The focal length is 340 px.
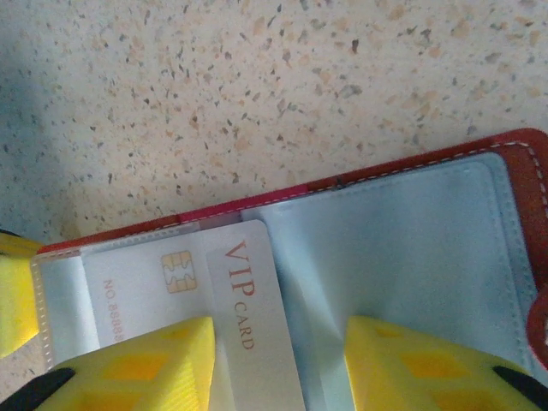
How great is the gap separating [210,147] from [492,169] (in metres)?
0.082

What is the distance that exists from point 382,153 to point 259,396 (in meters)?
0.078

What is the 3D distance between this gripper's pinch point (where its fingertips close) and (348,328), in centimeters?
1.9

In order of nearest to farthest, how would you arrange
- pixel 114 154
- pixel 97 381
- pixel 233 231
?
1. pixel 97 381
2. pixel 233 231
3. pixel 114 154

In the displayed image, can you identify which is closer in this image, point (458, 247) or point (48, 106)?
point (458, 247)

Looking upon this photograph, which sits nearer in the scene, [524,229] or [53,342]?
[524,229]

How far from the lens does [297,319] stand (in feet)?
0.309

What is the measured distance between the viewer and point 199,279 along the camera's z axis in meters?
0.101

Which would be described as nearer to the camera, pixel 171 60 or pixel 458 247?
pixel 458 247

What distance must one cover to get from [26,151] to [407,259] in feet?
0.562

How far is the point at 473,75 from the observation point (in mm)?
80

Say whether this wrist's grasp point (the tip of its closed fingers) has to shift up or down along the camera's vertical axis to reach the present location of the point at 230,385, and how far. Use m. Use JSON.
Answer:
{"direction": "down", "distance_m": 0.018}

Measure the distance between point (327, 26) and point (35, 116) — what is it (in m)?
0.137

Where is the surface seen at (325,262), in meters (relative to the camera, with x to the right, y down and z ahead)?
(0.014, 0.014, 0.091)

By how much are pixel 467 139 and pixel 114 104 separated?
0.403ft

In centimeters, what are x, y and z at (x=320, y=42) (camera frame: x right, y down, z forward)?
(1.3, -4.7, 9.5)

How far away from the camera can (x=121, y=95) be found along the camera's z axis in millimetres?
128

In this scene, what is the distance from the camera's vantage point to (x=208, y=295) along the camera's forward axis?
10.0 cm

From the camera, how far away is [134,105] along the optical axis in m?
0.126

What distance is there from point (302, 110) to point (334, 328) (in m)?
0.063

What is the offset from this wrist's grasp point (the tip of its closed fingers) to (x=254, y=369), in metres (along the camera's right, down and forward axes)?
(-0.007, 0.012, 0.004)

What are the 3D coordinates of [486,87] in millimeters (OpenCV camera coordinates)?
(51, -29, 80)

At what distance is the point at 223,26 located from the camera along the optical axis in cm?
10.7

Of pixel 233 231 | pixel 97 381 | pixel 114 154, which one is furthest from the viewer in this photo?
pixel 114 154

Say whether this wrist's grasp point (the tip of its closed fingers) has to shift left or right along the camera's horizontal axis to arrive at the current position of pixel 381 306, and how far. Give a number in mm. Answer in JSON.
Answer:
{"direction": "right", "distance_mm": 26}

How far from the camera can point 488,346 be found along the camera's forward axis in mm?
80

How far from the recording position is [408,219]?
3.26 inches
